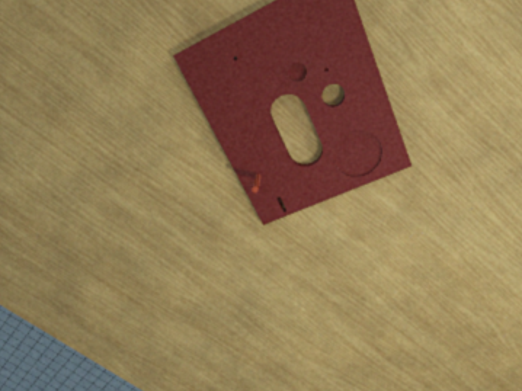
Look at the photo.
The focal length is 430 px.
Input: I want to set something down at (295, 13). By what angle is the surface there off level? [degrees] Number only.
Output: 0
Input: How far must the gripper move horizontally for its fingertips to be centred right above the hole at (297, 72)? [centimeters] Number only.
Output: 3.4
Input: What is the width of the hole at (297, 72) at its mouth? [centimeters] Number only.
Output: 1.9
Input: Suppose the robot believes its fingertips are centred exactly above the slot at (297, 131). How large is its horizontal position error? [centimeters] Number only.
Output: 2.7
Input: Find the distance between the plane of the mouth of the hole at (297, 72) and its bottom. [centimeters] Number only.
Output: 0.6
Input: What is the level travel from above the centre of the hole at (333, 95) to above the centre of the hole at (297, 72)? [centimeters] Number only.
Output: 4.4
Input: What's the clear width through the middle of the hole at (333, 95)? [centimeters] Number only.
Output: 2.3
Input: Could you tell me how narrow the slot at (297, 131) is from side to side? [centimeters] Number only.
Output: 3.8
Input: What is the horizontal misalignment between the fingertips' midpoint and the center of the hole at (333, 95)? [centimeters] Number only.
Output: 3.4
